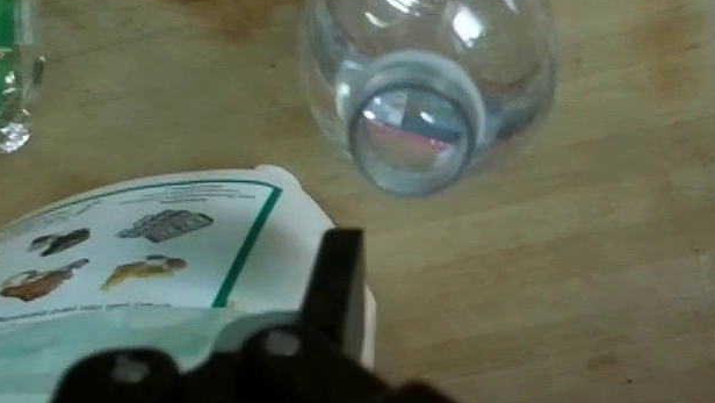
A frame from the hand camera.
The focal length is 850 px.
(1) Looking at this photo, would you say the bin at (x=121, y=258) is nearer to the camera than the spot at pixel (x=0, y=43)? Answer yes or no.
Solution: yes
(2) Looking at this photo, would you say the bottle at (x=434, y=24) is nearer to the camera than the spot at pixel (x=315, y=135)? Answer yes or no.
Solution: yes
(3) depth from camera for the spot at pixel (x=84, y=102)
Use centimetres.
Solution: 38.5 centimetres
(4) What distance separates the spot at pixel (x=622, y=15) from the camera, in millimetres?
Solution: 338 millimetres
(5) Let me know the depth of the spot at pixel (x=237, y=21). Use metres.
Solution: 0.358 metres
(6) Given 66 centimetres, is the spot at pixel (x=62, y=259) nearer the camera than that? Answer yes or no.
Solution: yes
